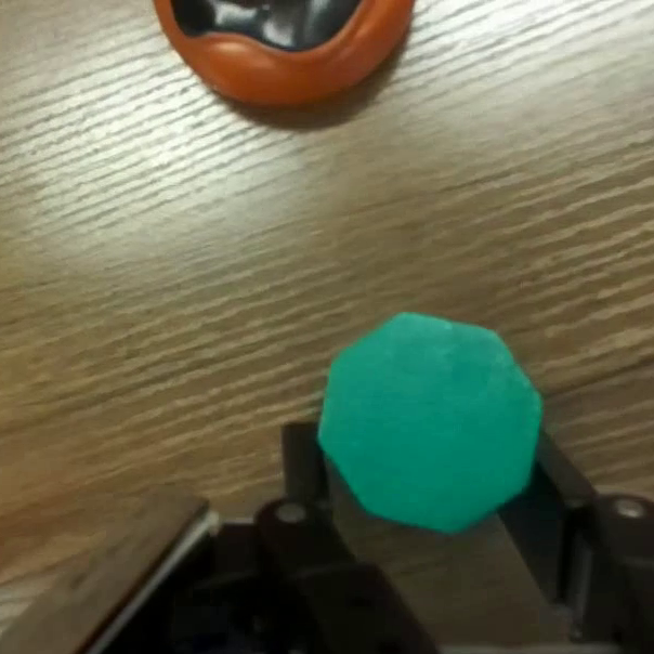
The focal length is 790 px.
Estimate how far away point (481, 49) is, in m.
0.183
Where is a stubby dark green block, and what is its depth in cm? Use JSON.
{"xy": [431, 404], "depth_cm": 14.8}
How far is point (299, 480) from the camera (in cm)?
14.0
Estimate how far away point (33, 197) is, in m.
0.203
